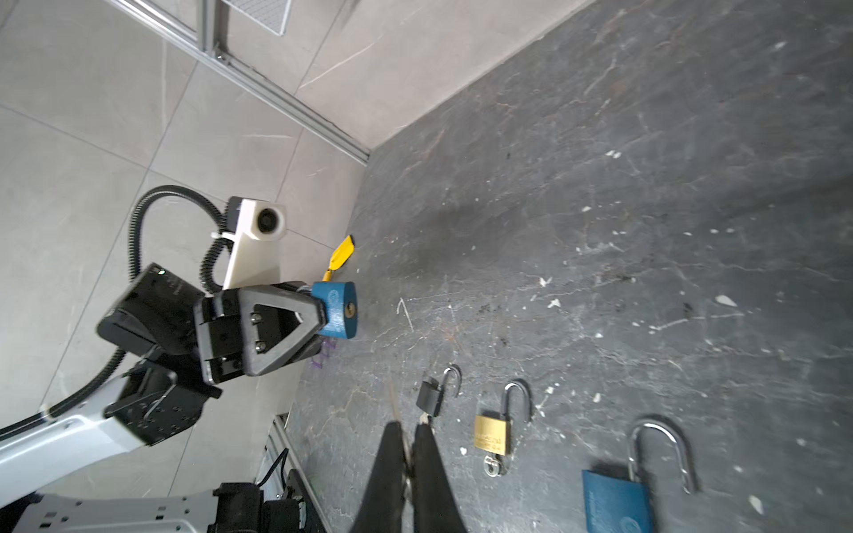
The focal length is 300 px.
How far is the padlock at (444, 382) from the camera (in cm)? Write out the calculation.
Actual span ≈ 6.6 cm
Opposite edges: (420, 408), (459, 368)
Span in the image = √((459 − 420)² + (408 − 368)²) = 56 px
Depth = focal length × actual span / span in the image = 300 × 6.6 / 56 = 35.4 cm
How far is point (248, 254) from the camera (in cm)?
26.1
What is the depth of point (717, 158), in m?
0.218
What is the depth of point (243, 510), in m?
0.441
